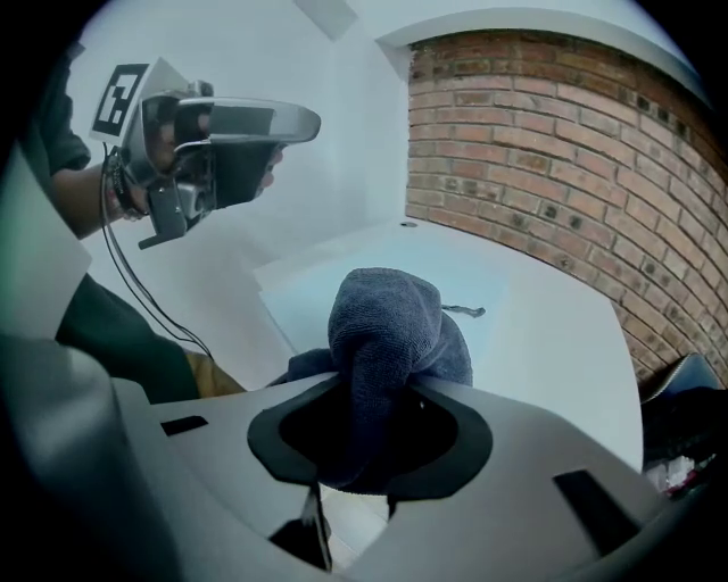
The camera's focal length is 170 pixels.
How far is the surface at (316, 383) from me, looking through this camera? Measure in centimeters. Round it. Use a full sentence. The surface at (316, 383) lies at roughly 8 centimeters from the camera.
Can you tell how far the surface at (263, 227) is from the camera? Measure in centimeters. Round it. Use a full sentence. The camera sees the surface at (263, 227) at a depth of 39 centimeters.
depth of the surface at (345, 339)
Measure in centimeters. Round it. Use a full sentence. The range from the camera to the surface at (345, 339) is 9 centimeters.
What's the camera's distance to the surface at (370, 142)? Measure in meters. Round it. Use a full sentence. Looking through the camera, the surface at (370, 142) is about 0.46 meters away.
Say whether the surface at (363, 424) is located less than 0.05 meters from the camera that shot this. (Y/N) N
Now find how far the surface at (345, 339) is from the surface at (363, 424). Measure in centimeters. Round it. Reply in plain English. Straight-line distance, the surface at (363, 424) to the surface at (345, 339): 5 centimeters.
